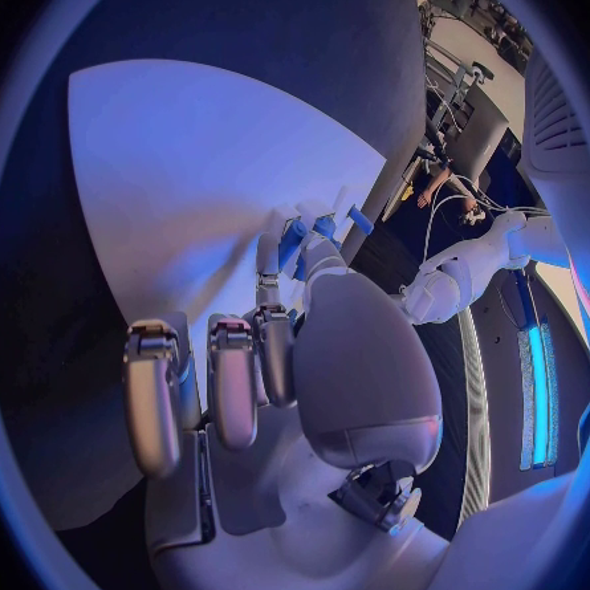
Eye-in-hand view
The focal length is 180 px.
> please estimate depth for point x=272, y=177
Approx. 103 mm
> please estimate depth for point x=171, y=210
Approx. 65 mm
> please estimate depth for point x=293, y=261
Approx. 171 mm
